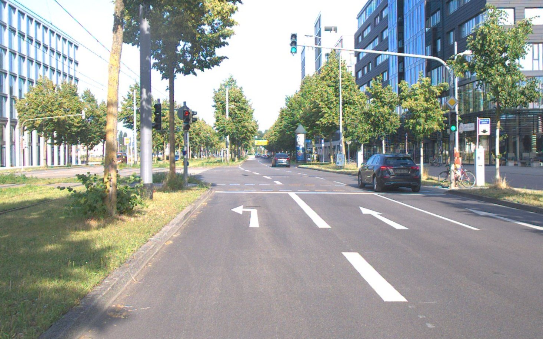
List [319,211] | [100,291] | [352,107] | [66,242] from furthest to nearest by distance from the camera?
[352,107] → [319,211] → [66,242] → [100,291]

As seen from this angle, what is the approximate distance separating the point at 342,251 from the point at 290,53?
17317 mm

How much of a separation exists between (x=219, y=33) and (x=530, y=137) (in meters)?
47.3

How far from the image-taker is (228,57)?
24078 millimetres

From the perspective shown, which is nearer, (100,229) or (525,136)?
(100,229)

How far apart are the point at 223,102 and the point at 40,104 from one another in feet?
74.3

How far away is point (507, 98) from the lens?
68.8 feet

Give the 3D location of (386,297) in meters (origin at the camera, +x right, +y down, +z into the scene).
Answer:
(1.25, 1.32, 6.52)

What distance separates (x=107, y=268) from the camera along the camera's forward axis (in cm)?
686

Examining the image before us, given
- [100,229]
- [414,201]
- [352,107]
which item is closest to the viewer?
[100,229]

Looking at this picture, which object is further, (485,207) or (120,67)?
(485,207)

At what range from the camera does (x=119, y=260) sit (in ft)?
24.0

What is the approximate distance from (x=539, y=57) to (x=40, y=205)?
60162mm

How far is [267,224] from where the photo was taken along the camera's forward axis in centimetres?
1259

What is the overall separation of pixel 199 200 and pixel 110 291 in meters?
10.7

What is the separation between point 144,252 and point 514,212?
436 inches

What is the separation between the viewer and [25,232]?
1069 centimetres

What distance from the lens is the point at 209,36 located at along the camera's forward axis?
20397mm

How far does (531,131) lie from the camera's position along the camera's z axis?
183 feet

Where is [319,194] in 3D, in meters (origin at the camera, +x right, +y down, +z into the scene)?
(1.70, 0.86, 21.26)

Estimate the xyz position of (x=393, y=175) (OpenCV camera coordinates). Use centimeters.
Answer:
(456, 20, 2245)

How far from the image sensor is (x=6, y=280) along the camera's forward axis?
6.31m

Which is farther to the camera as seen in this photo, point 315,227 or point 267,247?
point 315,227
